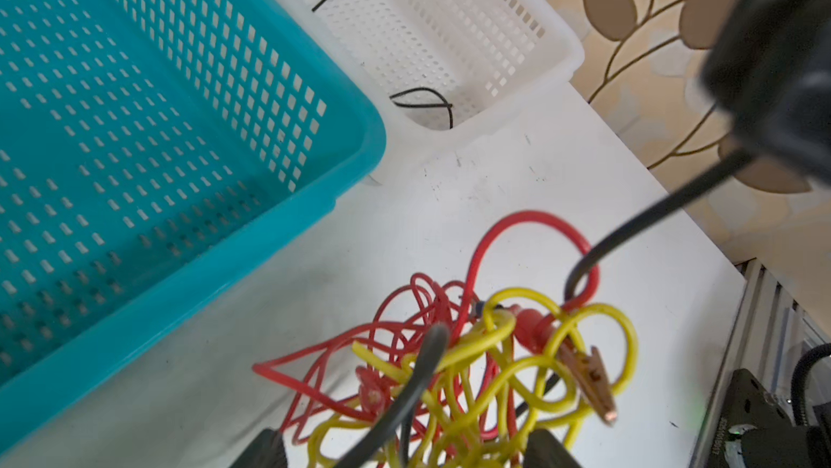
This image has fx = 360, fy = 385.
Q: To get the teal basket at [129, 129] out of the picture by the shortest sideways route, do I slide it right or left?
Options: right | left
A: left
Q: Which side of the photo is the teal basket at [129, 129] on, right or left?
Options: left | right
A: left
